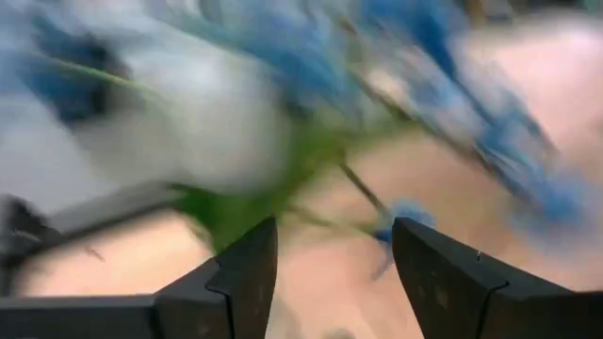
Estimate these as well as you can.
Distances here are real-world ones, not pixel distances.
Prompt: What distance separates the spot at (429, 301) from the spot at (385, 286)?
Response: Looks like 10.1 inches.

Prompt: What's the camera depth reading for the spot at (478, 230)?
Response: 14.6 inches or so.

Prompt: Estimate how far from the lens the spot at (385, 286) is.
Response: Depth: 12.5 inches.

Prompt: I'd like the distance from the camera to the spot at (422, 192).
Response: Looks like 16.6 inches.

